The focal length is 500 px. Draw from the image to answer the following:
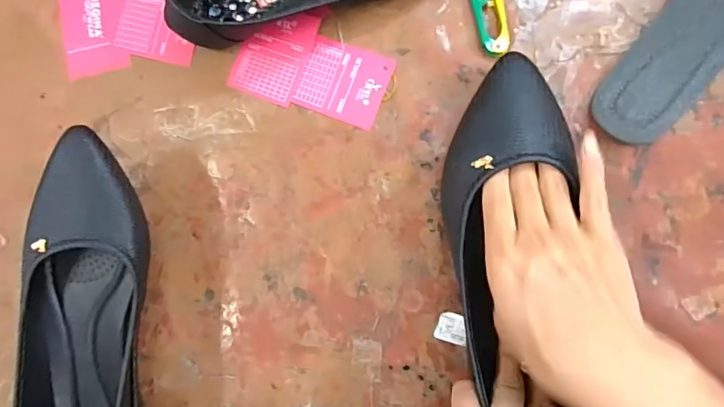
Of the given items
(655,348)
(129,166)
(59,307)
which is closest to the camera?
(655,348)

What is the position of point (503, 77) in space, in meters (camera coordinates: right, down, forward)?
(0.093, -0.084, 0.329)

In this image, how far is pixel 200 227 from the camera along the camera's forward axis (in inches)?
15.10

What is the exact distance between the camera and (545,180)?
0.317 m

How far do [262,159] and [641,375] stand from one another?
27.1 cm

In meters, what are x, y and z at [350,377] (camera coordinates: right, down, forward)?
(-0.009, 0.125, 0.367)

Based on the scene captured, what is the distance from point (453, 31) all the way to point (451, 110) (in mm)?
59

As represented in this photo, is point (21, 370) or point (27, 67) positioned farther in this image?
point (27, 67)

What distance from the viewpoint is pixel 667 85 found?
13.28 inches

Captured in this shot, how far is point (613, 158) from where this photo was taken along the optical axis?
349 millimetres

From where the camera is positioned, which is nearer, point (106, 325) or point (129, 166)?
point (106, 325)

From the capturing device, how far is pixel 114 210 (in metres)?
0.321

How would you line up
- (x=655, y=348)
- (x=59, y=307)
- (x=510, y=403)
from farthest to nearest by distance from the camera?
(x=59, y=307)
(x=510, y=403)
(x=655, y=348)

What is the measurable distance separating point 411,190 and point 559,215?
10.4cm

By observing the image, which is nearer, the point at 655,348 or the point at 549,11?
the point at 655,348

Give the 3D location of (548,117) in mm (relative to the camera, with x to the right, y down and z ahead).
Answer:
(121, -56, 324)

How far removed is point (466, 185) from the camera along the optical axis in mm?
326

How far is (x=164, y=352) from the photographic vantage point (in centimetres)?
38.5

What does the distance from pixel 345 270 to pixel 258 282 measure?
6.8 cm

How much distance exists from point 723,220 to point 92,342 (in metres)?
0.441

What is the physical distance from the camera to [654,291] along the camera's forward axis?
0.344 m

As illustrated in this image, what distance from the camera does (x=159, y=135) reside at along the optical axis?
38.8cm

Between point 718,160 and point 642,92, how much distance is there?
0.218 ft
